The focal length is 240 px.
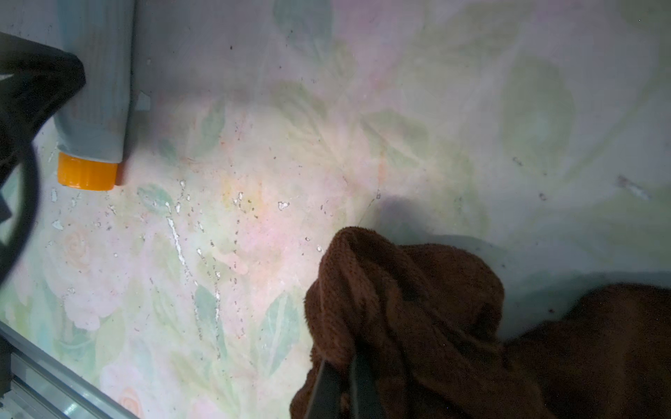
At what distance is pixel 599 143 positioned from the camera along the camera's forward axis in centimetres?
9.2

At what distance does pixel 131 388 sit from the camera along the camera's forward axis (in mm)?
192

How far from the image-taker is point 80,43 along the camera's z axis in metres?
0.129

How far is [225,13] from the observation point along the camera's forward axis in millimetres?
144

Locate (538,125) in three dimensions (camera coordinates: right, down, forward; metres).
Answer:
(0.084, -0.035, 0.097)

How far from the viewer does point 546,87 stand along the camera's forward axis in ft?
0.314

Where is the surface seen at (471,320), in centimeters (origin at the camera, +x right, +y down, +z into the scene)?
(5.5, 4.0, 9.7)

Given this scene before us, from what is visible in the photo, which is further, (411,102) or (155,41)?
(155,41)

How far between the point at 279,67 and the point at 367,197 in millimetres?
86

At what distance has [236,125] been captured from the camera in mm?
145

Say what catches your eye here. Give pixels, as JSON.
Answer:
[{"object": "brown cloth", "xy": [418, 309]}]

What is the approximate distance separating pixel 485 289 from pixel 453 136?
63mm

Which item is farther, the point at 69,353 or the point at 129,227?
the point at 69,353

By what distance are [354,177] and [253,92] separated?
0.079m

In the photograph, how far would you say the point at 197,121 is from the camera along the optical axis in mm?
155

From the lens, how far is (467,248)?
0.108 meters

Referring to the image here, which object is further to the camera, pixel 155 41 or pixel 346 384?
pixel 155 41
